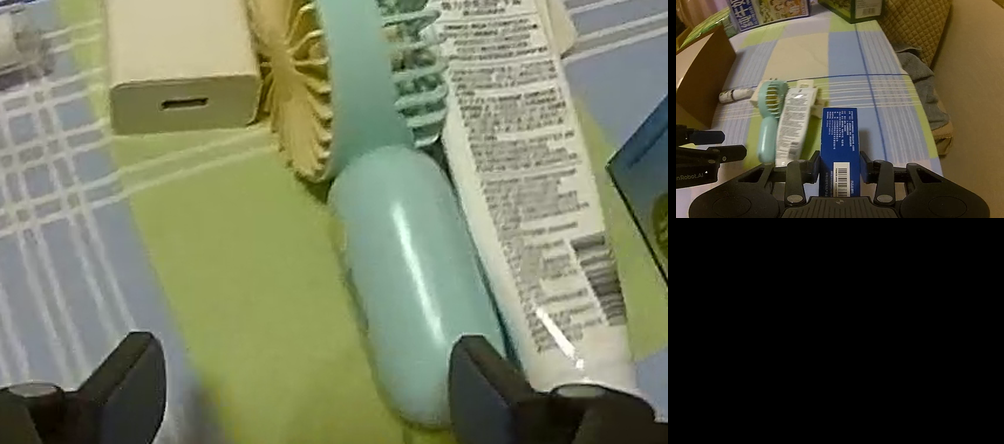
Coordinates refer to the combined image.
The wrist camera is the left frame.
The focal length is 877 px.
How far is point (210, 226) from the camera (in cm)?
23.7
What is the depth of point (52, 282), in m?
0.220
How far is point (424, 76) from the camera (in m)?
0.214
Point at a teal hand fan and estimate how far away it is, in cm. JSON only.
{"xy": [367, 145], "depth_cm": 21.3}
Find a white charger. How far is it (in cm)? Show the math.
Position in the image: (176, 50)
Edges: (106, 40), (249, 30)
Size in pixels = sqrt((249 - 106)^2 + (40 - 30)^2) = 143 px
Real size: about 4.0 cm
Depth = focal length * real size / size in pixels = 877 * 4.0 / 143 = 24.5 cm
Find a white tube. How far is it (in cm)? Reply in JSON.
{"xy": [527, 158], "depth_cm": 22.9}
